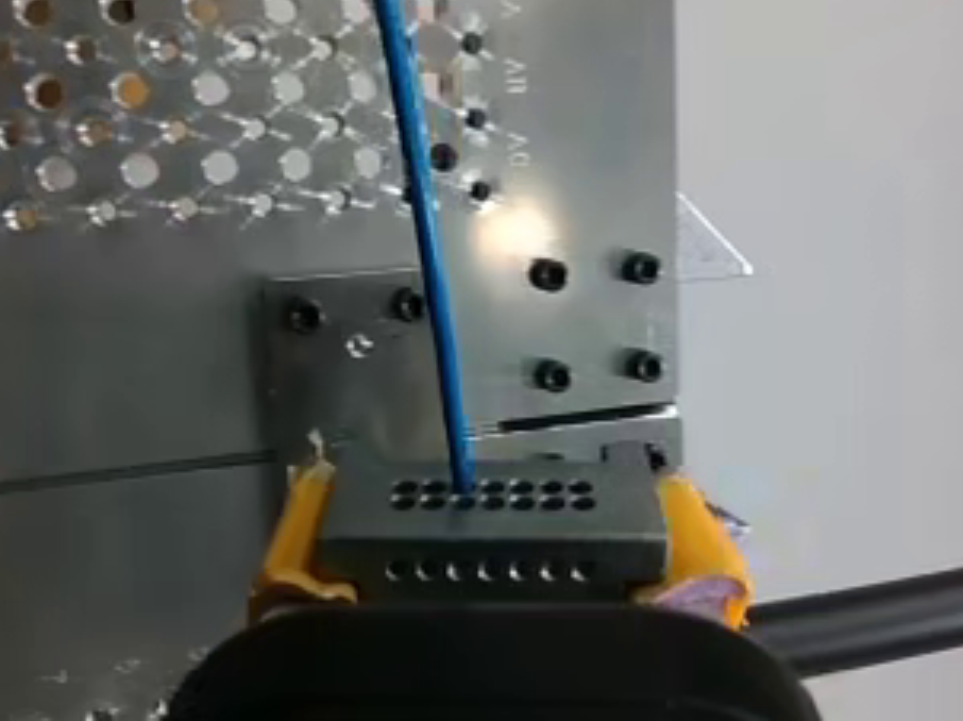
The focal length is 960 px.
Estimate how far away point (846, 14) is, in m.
0.321
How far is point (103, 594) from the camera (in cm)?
26.5
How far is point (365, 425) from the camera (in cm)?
27.1
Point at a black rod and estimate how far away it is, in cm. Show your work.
Position in the image: (852, 630)
Endpoints: (949, 574), (962, 646)
Size in the image = √((962 − 949)² + (646 − 574)²) = 73 px
Physical size ≈ 2.8 cm
Distance = focal length × physical size / size in the image = 960 × 2.8 / 73 = 36.8 cm
